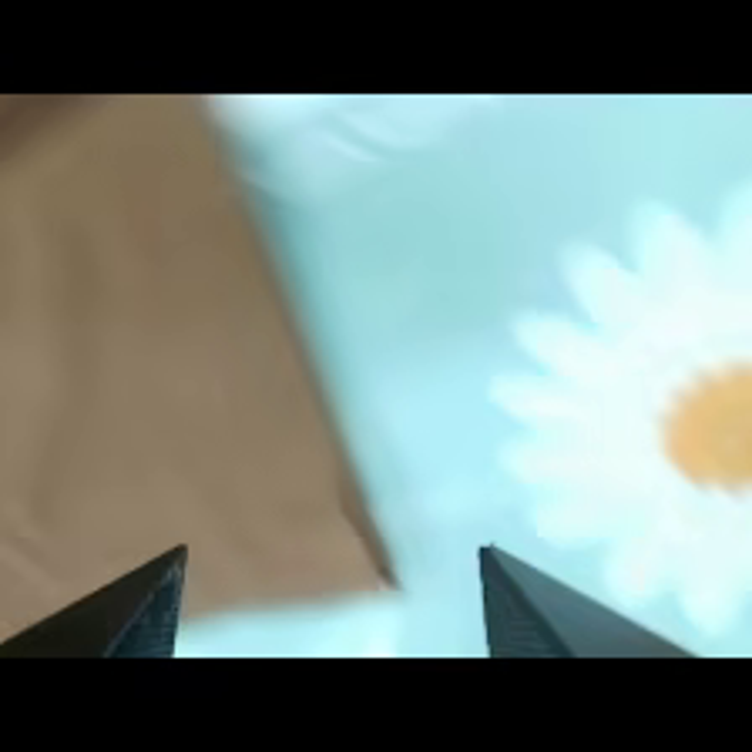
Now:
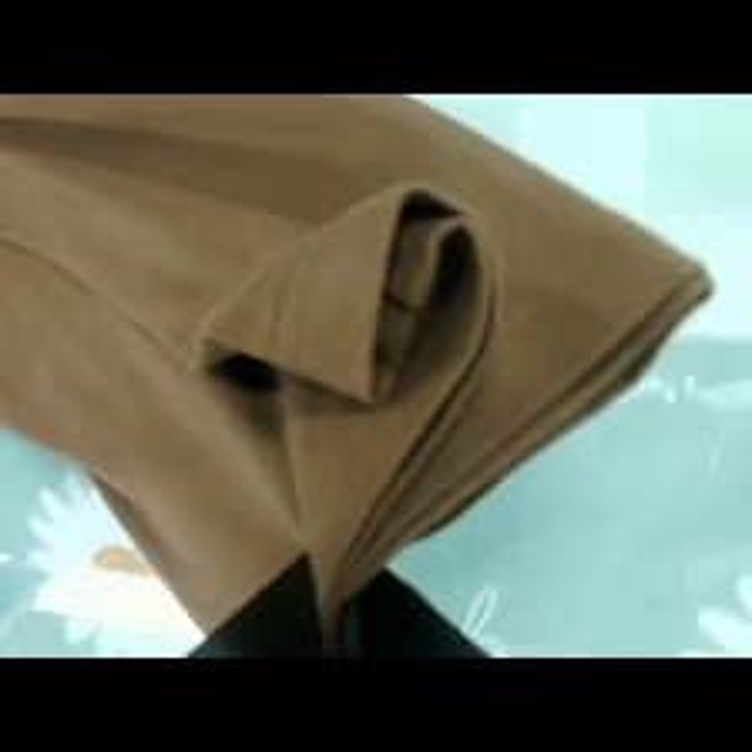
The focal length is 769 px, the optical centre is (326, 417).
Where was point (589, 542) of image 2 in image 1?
[398, 368]
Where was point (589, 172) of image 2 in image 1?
out of view
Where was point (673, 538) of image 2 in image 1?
[475, 320]
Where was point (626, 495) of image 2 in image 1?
[403, 292]
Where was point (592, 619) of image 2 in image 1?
[449, 463]
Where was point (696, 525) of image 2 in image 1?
[488, 291]
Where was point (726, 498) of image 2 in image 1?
[499, 240]
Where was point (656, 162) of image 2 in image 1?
out of view
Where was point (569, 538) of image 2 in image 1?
[377, 374]
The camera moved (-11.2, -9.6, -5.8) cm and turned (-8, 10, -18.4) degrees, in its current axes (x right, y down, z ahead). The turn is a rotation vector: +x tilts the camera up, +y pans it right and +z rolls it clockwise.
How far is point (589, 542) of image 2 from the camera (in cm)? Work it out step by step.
In image 1: (398, 368)
Lens distortion: small
Without the rotation = (398, 368) rotated by (8, -10, 18.4) degrees = (295, 265)
Disparity in x = 295 - 589 = -294 px
Pixels from centre = 295 - 326 = -31 px
Depth = (focal length * move right - pixels from centre * move ahead) / disparity = (769 * (-11.2) - (-31) * (-5.8)) / (-294) = (-8612.8 - 179.8) / (-294) = -8792.6 / (-294) = 29.9 cm
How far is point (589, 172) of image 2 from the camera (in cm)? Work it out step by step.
In image 1: out of view, so can't triangulate
Estimated depth ≈ 25.3 cm
